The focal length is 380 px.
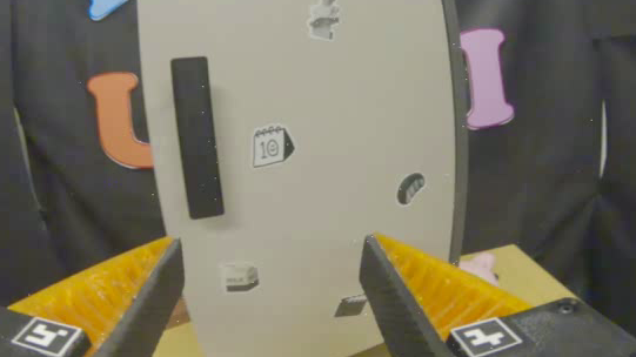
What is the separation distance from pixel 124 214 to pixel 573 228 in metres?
1.571

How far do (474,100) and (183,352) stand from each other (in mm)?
1073

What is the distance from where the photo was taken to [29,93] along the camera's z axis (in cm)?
97.1

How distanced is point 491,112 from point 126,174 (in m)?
1.129

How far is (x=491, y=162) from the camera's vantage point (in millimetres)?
1164

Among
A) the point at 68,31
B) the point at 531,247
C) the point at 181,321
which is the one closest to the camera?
the point at 181,321

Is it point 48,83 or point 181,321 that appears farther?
point 48,83

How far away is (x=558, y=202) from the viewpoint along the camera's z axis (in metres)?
1.203

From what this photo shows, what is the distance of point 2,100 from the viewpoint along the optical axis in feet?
2.963

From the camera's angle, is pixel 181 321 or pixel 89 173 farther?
pixel 89 173

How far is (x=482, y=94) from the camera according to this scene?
109.1cm

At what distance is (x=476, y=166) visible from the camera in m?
1.169

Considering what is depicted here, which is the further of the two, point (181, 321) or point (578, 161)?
point (578, 161)

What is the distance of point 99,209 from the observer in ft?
3.519

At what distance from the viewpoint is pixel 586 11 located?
962mm

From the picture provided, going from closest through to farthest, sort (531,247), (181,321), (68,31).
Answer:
(181,321) → (68,31) → (531,247)

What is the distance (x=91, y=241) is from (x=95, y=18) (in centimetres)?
83.3

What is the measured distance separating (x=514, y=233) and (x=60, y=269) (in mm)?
1601

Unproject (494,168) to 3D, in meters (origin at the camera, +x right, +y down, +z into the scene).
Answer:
(0.575, -0.012, 1.170)

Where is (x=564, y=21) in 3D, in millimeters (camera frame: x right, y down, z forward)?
(857, -530, 996)

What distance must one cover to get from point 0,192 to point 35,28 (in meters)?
0.630

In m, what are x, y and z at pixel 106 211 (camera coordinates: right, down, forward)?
(-0.645, 0.147, 1.073)

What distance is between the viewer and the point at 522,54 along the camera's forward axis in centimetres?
104.5
